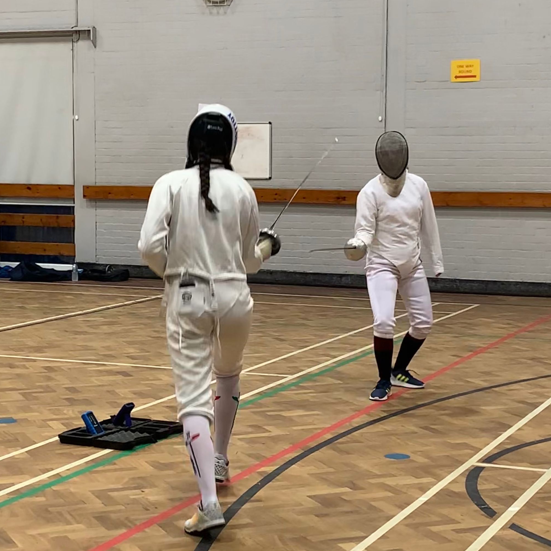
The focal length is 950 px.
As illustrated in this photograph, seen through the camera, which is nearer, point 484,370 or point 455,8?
point 484,370

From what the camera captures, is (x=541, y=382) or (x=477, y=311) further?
(x=477, y=311)

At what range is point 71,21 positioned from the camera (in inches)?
447

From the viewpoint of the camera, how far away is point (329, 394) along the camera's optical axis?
5.29m

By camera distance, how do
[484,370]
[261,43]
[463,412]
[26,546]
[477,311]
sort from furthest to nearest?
[261,43]
[477,311]
[484,370]
[463,412]
[26,546]

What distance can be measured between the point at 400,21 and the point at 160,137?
121 inches

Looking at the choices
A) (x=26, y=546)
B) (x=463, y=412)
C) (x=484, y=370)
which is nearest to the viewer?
(x=26, y=546)

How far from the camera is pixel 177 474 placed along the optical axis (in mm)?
3795

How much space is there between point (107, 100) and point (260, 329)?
15.8 ft

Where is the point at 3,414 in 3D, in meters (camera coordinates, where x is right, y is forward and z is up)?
(-1.37, 4.78, -0.70)

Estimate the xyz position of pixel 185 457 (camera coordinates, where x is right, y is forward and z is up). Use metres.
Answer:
(-0.39, 4.06, -0.78)

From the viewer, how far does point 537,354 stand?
259 inches

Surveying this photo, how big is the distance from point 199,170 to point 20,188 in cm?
911

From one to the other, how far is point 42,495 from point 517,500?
1.75 m

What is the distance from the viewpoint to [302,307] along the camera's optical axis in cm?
911

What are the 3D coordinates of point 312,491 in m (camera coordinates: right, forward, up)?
(0.14, 3.59, -0.82)

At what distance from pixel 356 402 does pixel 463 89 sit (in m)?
5.80

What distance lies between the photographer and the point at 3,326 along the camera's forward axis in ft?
25.0

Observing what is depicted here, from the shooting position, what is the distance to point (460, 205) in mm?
10119

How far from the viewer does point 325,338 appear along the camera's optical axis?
7.26 m

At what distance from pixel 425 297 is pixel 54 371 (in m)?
2.32

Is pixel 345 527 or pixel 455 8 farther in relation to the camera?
pixel 455 8

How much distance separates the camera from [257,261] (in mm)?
3246
